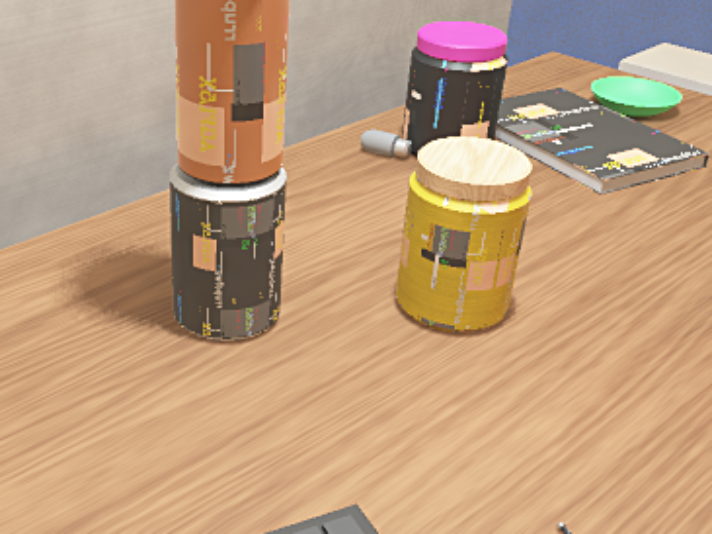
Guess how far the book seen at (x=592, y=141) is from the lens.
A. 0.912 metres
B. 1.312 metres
A
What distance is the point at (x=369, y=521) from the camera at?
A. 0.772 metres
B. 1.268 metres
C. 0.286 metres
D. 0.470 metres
D
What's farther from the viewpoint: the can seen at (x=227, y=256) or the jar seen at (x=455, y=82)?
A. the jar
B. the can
A
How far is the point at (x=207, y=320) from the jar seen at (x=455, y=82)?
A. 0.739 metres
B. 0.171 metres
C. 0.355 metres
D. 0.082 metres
C
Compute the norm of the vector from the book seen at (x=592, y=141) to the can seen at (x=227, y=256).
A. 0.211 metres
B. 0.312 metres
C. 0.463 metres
C
